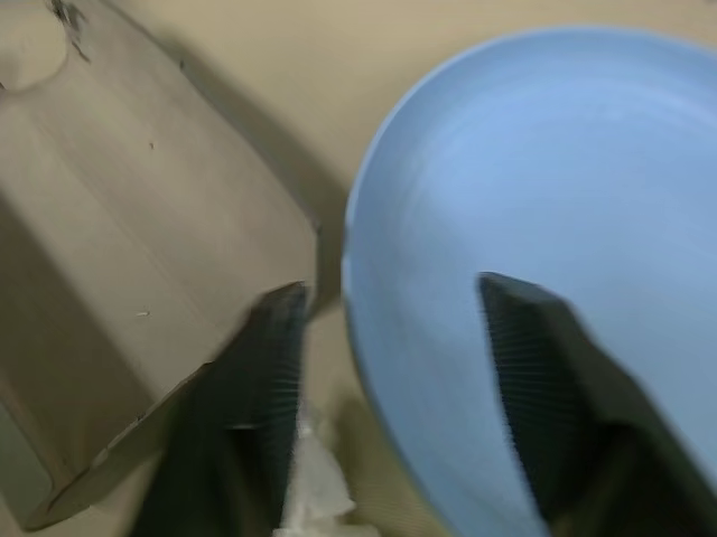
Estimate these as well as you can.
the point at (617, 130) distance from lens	7 in.
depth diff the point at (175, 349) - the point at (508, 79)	-1 in.
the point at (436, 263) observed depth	6 in.
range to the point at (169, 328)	6 in.
